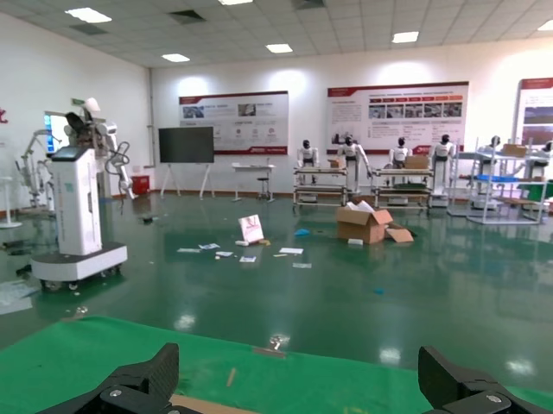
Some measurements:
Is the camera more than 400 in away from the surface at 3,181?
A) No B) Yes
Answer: A) No
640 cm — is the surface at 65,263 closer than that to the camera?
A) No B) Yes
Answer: B) Yes
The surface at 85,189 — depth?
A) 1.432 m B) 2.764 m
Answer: B) 2.764 m
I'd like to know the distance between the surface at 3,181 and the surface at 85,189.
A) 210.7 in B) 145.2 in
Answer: B) 145.2 in
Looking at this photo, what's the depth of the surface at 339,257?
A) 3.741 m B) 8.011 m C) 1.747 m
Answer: A) 3.741 m
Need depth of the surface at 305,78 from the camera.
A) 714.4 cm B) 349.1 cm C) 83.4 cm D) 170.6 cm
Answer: A) 714.4 cm
